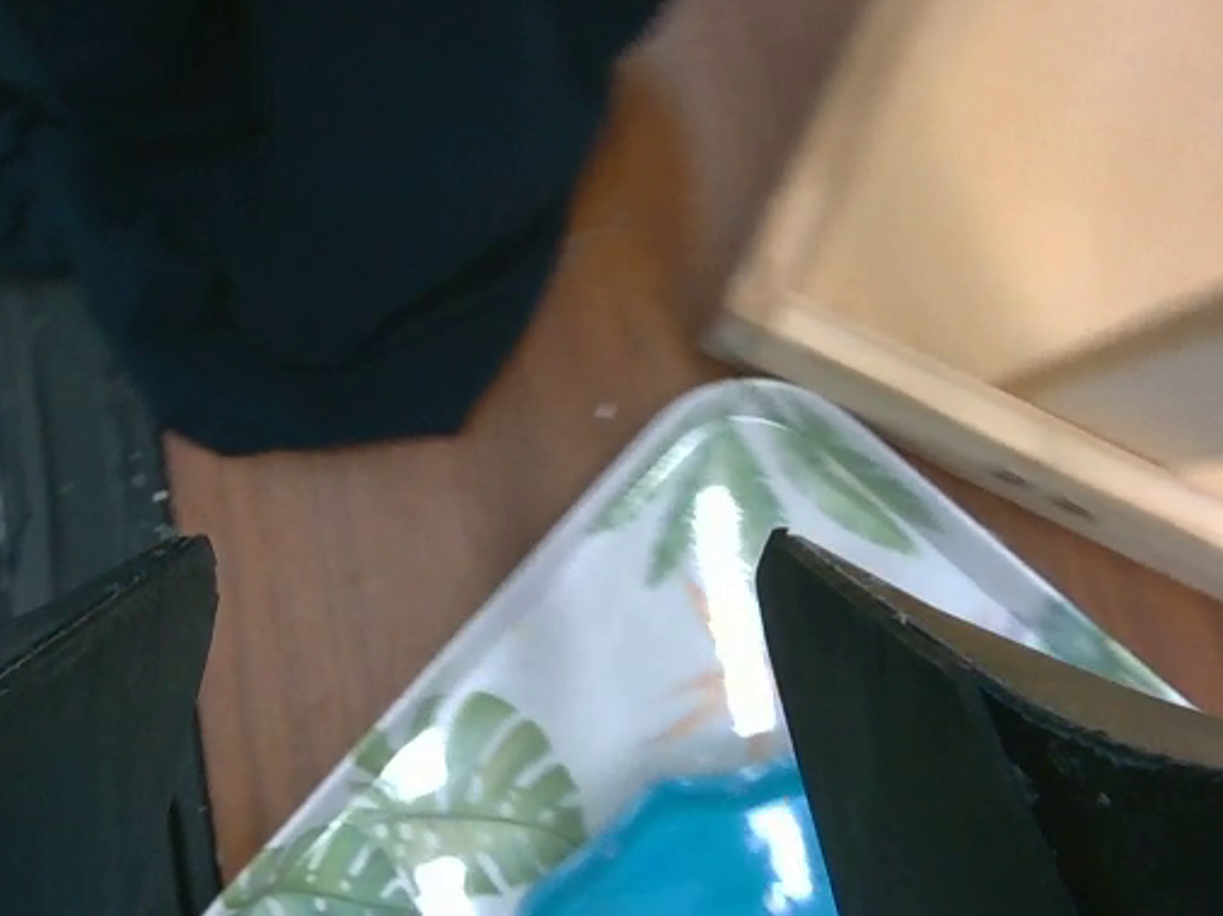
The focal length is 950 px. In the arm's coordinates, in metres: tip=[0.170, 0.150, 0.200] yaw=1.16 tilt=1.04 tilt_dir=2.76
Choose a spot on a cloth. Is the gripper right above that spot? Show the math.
Cloth: at (310, 247)
Spot straight below the gripper: (515, 577)
Error right in the image: about -0.065 m
Error up in the image: about 0.106 m
Image right, in the arm's axes = (cos(yaw), sin(yaw)) = (cos(1.16), sin(1.16)) = (0.399, 0.917)
Image up, in the arm's axes = (-sin(yaw), cos(yaw)) = (-0.917, 0.399)
Move = error right * image right + error up * image up = -0.065 * (0.399, 0.917) + 0.106 * (-0.917, 0.399) = (-0.123, -0.017) m
New position = tip + move = (0.170, 0.150) + (-0.123, -0.017) = (0.047, 0.133) m
Distance to move = sqrt((-0.123)^2 + (-0.017)^2) = 0.124 m
Lined up (within 0.02 m)? 0.124 >= 0.02, so no
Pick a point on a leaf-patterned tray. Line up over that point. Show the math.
Leaf-patterned tray: at (610, 670)
Spot straight below the gripper: (515, 577)
Error right in the image: about 0.032 m
Error up in the image: about -0.032 m
Image right, in the arm's axes = (cos(yaw), sin(yaw)) = (cos(1.16), sin(1.16)) = (0.399, 0.917)
Image up, in the arm's axes = (-sin(yaw), cos(yaw)) = (-0.917, 0.399)
Move = error right * image right + error up * image up = 0.032 * (0.399, 0.917) + (-0.032) * (-0.917, 0.399) = (0.042, 0.017) m
New position = tip + move = (0.170, 0.150) + (0.042, 0.017) = (0.212, 0.167) m
Distance to move = sqrt(0.042^2 + 0.017^2) = 0.045 m
Lined up already (within 0.02 m)? 0.045 >= 0.02, so no
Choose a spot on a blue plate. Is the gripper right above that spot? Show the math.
Blue plate: at (697, 900)
Spot straight below the gripper: (515, 577)
Error right in the image: about 0.058 m
Error up in the image: about -0.103 m
Image right, in the arm's axes = (cos(yaw), sin(yaw)) = (cos(1.16), sin(1.16)) = (0.399, 0.917)
Image up, in the arm's axes = (-sin(yaw), cos(yaw)) = (-0.917, 0.399)
Move = error right * image right + error up * image up = 0.058 * (0.399, 0.917) + (-0.103) * (-0.917, 0.399) = (0.118, 0.012) m
New position = tip + move = (0.170, 0.150) + (0.118, 0.012) = (0.288, 0.162) m
Distance to move = sqrt(0.118^2 + 0.012^2) = 0.119 m
Lined up (within 0.02 m)? 0.119 >= 0.02, so no
